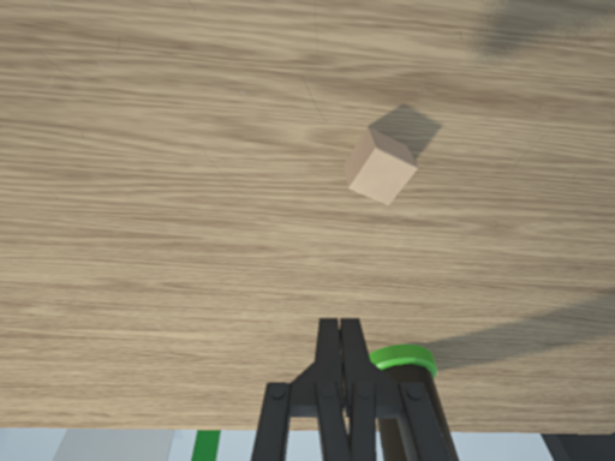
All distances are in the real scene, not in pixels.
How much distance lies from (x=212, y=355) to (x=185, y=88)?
31.1cm

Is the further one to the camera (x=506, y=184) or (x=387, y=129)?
(x=506, y=184)

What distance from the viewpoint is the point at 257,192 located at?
9.53 inches

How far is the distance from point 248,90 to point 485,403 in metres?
0.562

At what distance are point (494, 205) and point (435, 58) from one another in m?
0.128

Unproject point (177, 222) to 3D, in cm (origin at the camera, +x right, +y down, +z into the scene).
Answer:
(-10.3, -0.6, 25.9)

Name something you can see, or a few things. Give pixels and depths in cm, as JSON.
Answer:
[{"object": "cube", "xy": [378, 166], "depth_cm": 19.5}]

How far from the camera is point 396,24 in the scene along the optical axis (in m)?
0.175

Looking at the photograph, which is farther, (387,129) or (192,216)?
(192,216)

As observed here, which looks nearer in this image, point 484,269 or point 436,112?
point 436,112

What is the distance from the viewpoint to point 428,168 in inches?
9.15

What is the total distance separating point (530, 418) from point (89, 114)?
0.727 meters

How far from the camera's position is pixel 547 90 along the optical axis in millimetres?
199

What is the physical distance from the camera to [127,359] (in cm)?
39.3

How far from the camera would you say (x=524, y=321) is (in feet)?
1.181

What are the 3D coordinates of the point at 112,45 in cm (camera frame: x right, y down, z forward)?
(-10.6, -10.1, 17.8)

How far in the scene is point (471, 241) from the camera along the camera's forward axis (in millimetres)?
280

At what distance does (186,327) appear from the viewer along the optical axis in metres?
0.352
